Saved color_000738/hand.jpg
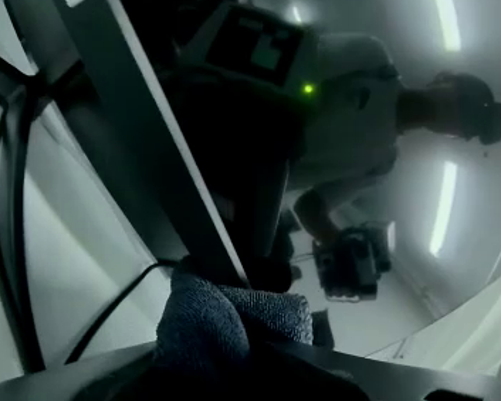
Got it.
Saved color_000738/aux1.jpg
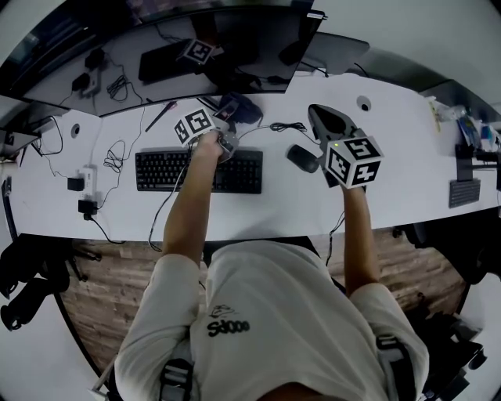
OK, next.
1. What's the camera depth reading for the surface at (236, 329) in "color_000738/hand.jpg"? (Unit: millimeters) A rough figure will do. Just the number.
75
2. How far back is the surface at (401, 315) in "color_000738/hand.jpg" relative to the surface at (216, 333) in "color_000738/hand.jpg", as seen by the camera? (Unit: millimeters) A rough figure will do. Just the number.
943
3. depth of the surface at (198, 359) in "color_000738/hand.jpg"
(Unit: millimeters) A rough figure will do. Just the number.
63
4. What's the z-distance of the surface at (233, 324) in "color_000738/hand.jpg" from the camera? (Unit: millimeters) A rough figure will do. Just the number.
76
